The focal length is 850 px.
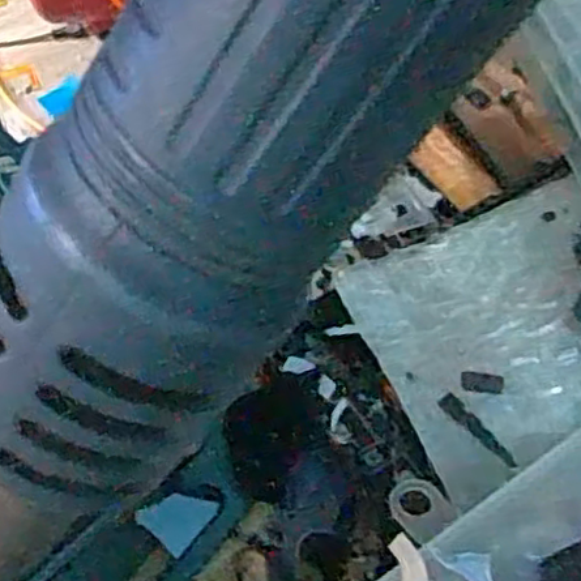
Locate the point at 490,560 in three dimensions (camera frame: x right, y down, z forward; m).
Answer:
(0.039, 0.053, 0.170)

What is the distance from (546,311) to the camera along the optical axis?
0.224m

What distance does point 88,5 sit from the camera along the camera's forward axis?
116.9cm

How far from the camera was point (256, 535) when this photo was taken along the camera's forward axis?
0.728ft

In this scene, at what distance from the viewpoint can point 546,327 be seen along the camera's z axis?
0.728 ft

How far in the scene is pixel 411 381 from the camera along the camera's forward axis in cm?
20.9

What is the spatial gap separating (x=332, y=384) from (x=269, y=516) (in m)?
0.039

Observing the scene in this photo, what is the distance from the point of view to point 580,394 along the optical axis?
0.212 meters

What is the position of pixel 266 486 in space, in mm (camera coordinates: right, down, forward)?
(-6, 52, 222)

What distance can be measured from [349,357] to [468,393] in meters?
0.029

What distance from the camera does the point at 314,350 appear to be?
21.9cm

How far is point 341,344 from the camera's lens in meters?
0.216

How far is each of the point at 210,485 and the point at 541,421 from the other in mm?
83

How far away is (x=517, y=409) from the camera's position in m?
0.209

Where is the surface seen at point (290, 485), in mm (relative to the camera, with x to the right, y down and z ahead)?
(0, 51, 220)
